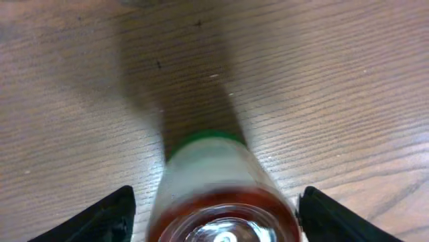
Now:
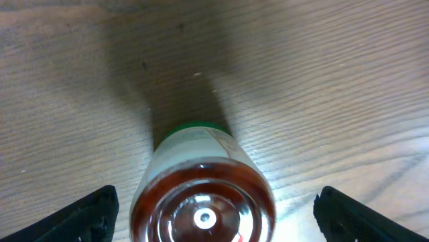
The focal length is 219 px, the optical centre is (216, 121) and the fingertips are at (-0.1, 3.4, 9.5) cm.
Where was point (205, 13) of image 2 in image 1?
[225, 10]
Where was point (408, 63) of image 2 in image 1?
out of view
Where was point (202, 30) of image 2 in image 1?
[222, 29]
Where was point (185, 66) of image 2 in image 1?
[202, 67]
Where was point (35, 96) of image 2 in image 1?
[42, 93]
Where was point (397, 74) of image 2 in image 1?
[421, 82]
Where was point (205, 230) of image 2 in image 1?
out of view
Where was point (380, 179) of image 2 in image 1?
[396, 190]
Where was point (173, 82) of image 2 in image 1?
[188, 83]
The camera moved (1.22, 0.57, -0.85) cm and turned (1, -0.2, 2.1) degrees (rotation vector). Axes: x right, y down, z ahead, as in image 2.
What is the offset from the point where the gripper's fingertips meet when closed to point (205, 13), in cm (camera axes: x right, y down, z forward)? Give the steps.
In image 1: (225, 10)
Lens distortion: small
Corrected for the turn = (225, 10) rotated by (-1, 0.2, -2.1) degrees = (222, 14)
Parallax in x = 222 - 205 = 17 px
Pixels from centre = 222 - 216 = 6 px
Depth = (focal length × move right - pixels from centre × move ahead) / parallax = (219 × 1.22 - 6 × (-0.85)) / 17 = (267.18 - (-5.1)) / 17 = 272.28 / 17 = 16.0 cm
Right of the camera = (x - centre x) × depth / focal length = (205 - 216) × 16.0 / 219 = -0.8 cm
Down from the camera = (y - centre y) × depth / focal length = (13 - 121) × 16.0 / 219 = -7.9 cm
Offset = (right, down, depth) - fingertips = (-0.8, -7.9, 16.0) - (-0.1, 3.4, 9.5) = (-0.7, -11.3, 6.5) cm
If I closed now, would that point be between the fingertips? no
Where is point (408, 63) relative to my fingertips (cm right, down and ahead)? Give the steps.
In image 1: out of view, so can't triangulate
Depth ≈ 18.5 cm
Right of the camera ≈ 16.5 cm
Down from the camera ≈ -4.9 cm
Offset = (right, down, depth) - fingertips = (16.5, -4.9, 18.5) - (-0.1, 3.4, 9.5) = (16.6, -8.3, 9.0) cm
If I closed now, would that point be between the fingertips? no
